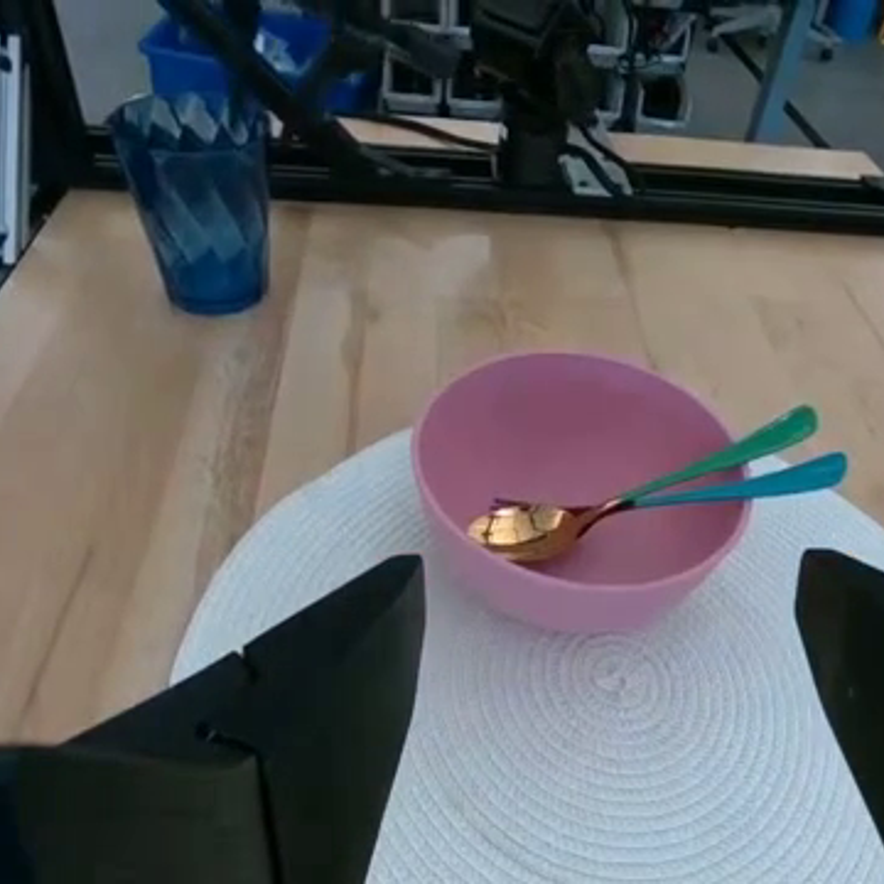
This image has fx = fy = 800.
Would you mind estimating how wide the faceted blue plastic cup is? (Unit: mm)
About 73 millimetres.

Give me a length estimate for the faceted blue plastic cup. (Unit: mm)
About 131 millimetres.

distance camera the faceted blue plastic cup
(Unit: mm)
About 483 millimetres.

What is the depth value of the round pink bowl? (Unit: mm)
About 413 millimetres.

